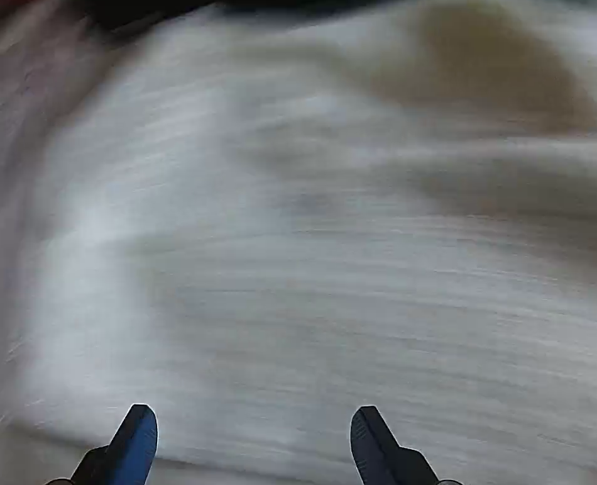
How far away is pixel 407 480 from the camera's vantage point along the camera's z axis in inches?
2.91

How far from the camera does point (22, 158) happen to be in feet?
0.79

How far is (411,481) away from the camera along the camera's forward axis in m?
0.07

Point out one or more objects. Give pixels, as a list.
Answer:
- cardigan [350, 263]

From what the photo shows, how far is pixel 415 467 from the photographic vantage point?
78mm
